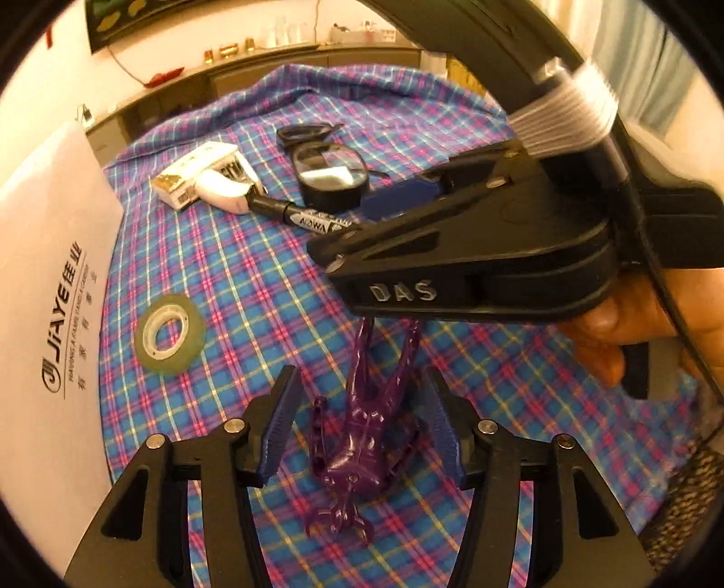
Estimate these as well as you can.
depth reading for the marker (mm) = 158
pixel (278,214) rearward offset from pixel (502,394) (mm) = 45
